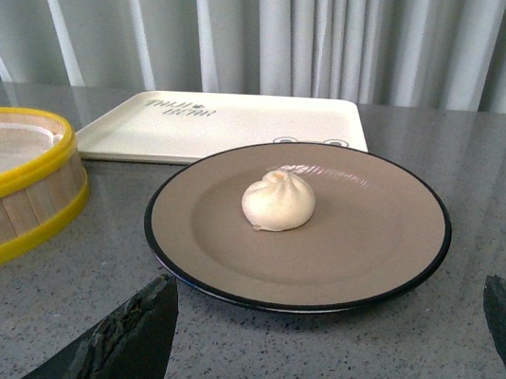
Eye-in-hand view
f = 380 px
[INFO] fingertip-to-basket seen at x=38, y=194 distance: 29.7 cm
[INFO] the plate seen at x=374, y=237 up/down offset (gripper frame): 10.2 cm down
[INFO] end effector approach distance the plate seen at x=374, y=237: 16.6 cm
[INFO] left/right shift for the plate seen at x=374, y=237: 5.6 cm to the right
